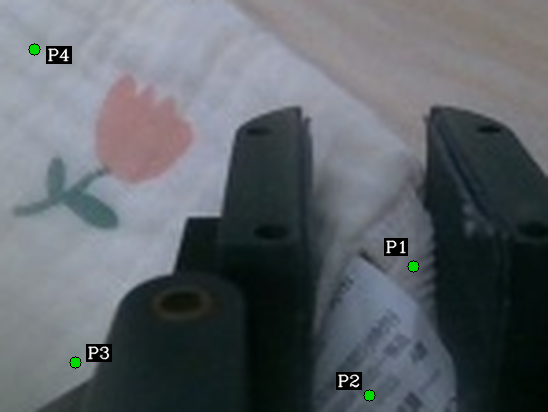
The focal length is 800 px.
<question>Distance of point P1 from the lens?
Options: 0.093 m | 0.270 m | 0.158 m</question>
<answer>0.093 m</answer>
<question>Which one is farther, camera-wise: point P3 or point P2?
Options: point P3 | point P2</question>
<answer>point P3</answer>
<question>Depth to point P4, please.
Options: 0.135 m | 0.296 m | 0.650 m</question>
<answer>0.135 m</answer>
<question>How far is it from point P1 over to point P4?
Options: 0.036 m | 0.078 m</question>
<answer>0.078 m</answer>
